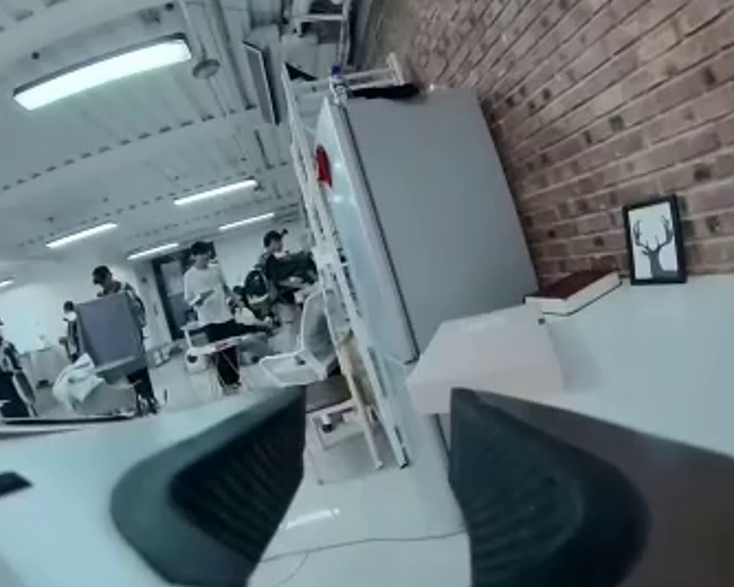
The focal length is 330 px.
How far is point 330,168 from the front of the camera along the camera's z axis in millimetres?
1130

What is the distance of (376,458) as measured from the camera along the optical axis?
66.25 inches

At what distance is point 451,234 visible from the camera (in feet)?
3.366

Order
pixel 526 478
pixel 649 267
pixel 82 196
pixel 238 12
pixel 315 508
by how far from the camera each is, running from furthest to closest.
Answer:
pixel 82 196 → pixel 238 12 → pixel 315 508 → pixel 649 267 → pixel 526 478

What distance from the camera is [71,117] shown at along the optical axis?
2.221 metres

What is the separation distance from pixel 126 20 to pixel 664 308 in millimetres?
3029

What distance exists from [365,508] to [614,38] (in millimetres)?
1897

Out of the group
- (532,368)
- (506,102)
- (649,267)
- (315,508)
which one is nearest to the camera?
(532,368)

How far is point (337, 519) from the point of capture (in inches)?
55.18

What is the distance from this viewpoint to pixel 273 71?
2.262 metres

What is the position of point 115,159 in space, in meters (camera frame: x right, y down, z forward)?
(-2.913, -1.416, 3.069)

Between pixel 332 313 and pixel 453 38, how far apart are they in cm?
181.1

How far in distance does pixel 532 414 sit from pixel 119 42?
2.975 meters

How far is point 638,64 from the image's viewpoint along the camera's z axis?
514mm

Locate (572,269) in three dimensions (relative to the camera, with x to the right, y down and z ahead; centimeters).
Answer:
(68.5, -6.1, 100.7)

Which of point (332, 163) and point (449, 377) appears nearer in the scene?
point (449, 377)

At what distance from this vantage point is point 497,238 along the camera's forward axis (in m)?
1.063

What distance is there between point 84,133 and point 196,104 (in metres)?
1.246

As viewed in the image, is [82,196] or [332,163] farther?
[82,196]

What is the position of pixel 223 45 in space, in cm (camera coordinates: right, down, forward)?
(-117.9, -193.1, 206.1)

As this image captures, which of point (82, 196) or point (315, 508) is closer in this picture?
point (315, 508)

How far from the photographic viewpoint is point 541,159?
95.1 cm

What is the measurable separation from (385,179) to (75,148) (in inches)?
151.47
